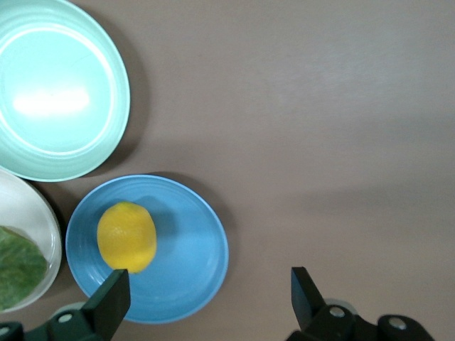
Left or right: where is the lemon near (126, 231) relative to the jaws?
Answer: left
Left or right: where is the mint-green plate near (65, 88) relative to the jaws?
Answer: left
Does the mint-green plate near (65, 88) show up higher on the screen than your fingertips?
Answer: yes
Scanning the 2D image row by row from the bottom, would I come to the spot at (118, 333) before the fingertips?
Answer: yes
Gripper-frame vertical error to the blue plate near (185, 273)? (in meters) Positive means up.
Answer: -0.092
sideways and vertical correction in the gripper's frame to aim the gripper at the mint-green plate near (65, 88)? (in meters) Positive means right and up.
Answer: -0.171, 0.136
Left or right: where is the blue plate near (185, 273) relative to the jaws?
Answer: left
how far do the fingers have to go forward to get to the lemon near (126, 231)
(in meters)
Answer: 0.121
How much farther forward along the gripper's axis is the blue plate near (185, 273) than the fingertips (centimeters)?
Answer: 17.8
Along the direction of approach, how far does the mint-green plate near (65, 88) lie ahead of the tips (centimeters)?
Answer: 16.0
